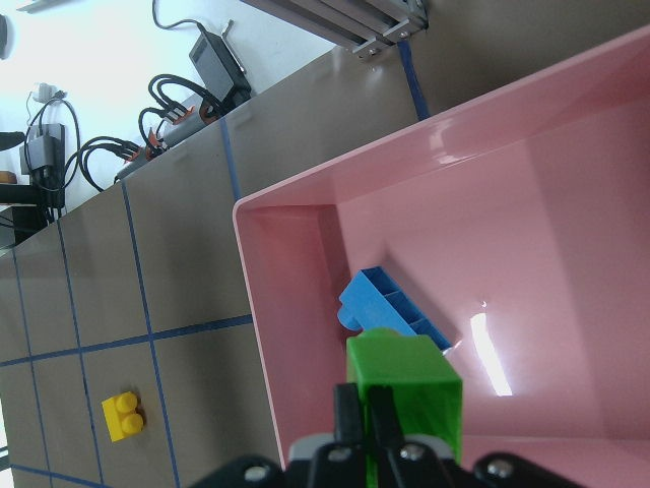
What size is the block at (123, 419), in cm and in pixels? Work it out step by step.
True span: about 6.2 cm
Endpoints: (117, 395), (128, 436)
Span in the image = sqrt((128 - 117)^2 + (436 - 395)^2) = 42 px
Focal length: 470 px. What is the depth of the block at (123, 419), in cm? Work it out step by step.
Distance = focal length * true span / span in the image = 470 * 6.2 / 42 = 69.4 cm
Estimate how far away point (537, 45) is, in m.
0.341
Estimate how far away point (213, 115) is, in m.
0.652
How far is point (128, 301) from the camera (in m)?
0.718
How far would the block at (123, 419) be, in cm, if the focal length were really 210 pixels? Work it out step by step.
Distance = focal length * true span / span in the image = 210 * 6.2 / 42 = 31.0 cm
